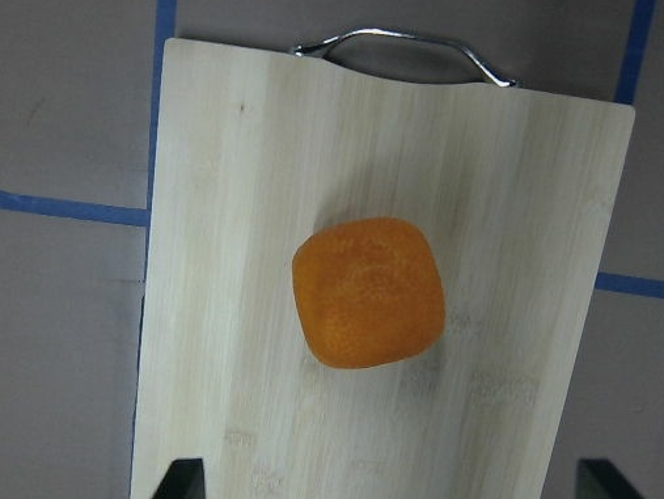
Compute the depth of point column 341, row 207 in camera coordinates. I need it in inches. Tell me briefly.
The camera is separated from point column 341, row 207 by 12.8 in.
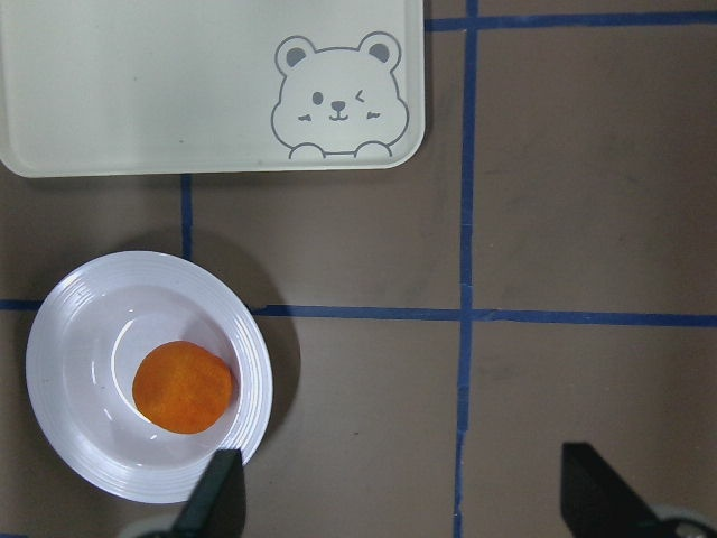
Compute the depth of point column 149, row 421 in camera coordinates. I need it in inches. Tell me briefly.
The camera is separated from point column 149, row 421 by 18.9 in.
